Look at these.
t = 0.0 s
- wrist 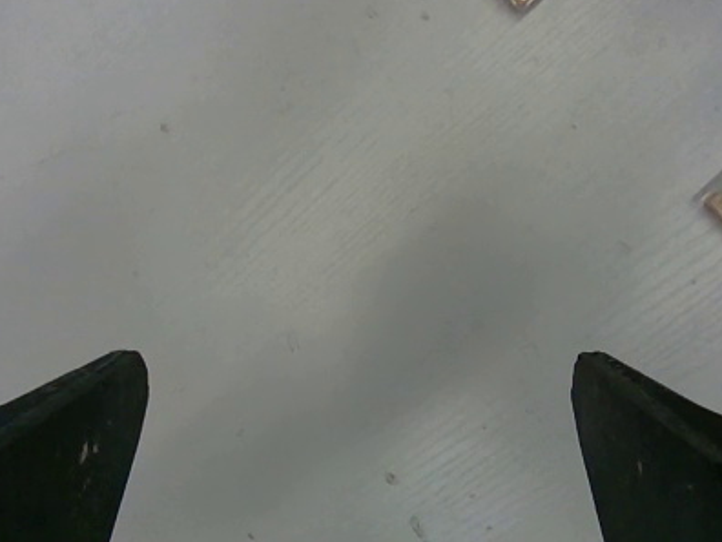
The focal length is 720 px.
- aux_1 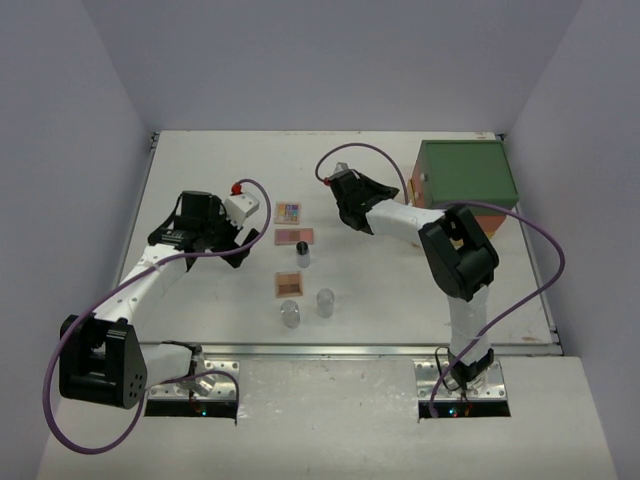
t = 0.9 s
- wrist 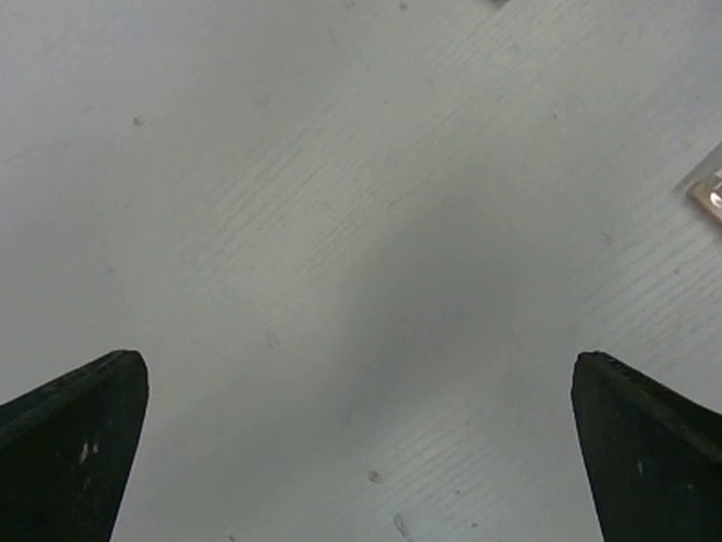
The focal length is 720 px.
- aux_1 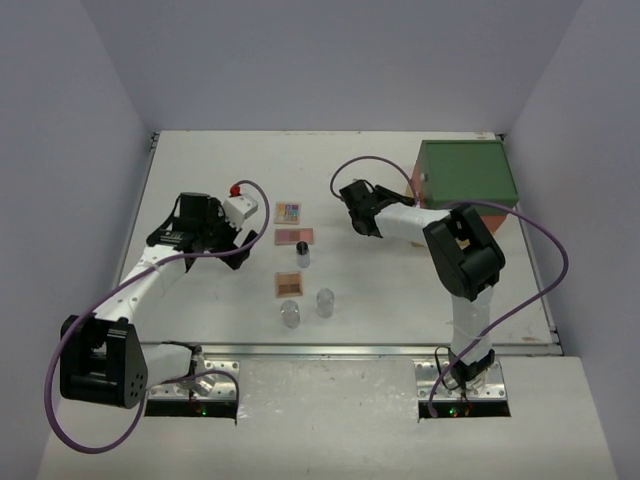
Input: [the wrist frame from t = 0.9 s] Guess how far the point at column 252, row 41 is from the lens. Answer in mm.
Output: 247
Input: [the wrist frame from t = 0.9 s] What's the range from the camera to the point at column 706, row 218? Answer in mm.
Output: 230
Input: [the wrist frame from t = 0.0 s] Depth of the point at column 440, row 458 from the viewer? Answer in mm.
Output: 258
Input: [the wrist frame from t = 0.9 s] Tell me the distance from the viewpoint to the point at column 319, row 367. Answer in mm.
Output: 257
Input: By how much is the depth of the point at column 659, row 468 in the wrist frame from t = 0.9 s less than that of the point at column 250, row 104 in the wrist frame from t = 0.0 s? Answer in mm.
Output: 154
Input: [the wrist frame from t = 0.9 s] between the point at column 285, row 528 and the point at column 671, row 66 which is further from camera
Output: point at column 285, row 528
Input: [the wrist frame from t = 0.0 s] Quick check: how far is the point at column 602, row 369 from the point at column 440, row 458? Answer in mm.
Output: 138
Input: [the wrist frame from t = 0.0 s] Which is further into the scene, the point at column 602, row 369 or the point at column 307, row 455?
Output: point at column 307, row 455
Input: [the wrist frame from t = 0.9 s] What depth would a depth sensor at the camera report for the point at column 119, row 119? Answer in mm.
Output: 258
